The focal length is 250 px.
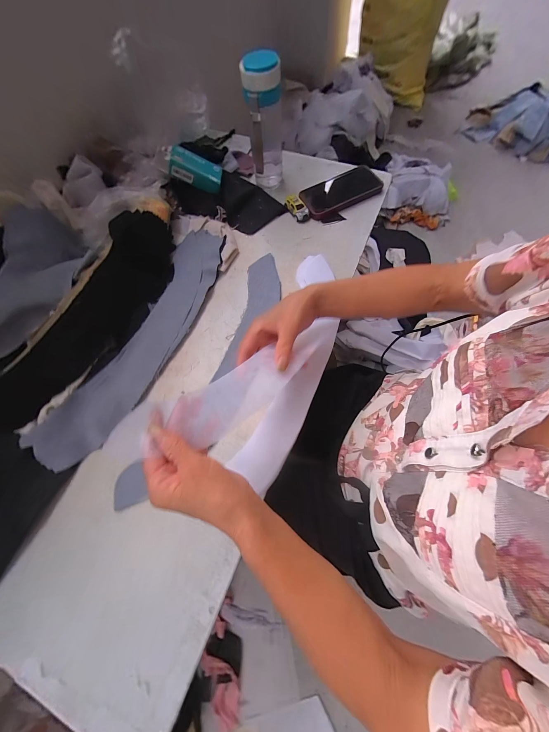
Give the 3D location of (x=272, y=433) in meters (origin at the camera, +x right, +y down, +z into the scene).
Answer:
(-0.003, 0.101, 0.372)

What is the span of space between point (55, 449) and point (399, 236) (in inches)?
43.92

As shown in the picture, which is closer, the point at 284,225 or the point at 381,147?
the point at 284,225

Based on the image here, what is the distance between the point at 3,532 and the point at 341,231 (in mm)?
751

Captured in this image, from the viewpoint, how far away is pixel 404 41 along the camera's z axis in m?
1.155

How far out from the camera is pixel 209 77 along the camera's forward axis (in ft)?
1.567

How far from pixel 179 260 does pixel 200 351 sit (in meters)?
0.206

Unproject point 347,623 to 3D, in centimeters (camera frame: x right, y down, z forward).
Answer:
(6.1, 21.3, 20.6)

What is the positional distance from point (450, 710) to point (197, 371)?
41.3 centimetres

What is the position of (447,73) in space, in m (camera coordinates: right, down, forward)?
(0.892, -1.506, 1.280)

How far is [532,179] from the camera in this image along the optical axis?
1074mm

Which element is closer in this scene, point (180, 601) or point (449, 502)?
point (449, 502)

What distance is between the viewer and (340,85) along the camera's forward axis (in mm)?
1057

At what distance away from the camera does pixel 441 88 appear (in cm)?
127.9

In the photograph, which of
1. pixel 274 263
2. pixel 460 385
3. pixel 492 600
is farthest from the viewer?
pixel 274 263

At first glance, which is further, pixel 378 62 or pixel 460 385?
pixel 378 62

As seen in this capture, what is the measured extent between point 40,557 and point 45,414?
193 millimetres

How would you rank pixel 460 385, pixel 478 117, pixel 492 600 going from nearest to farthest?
pixel 492 600 < pixel 460 385 < pixel 478 117

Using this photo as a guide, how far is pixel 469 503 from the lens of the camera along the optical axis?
17.5 cm

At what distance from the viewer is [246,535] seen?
20.3 cm

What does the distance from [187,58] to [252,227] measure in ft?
0.974

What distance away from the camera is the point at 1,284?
1.305 feet

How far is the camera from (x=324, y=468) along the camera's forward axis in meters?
0.472
